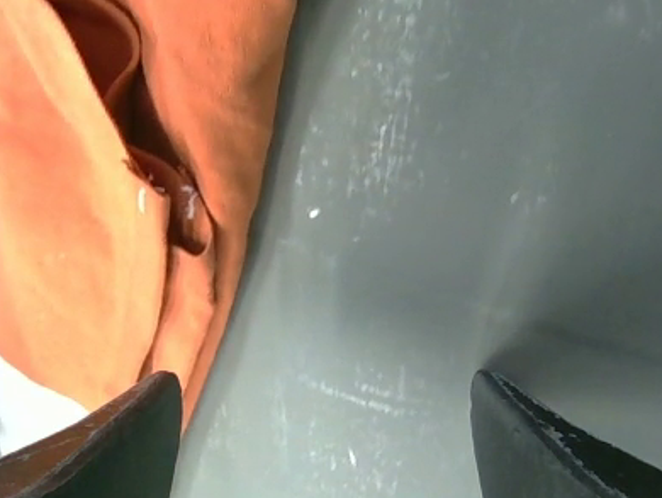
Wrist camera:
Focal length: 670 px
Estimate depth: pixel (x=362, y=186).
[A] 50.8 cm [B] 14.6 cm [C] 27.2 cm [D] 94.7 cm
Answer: B
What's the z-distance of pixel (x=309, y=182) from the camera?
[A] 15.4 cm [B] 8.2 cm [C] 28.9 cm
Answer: A
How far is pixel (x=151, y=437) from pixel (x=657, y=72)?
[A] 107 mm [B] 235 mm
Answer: A
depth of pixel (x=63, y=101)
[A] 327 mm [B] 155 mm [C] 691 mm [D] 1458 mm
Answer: B
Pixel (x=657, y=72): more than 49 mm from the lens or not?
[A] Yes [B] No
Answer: A
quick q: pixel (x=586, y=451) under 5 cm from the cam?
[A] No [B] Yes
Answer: A
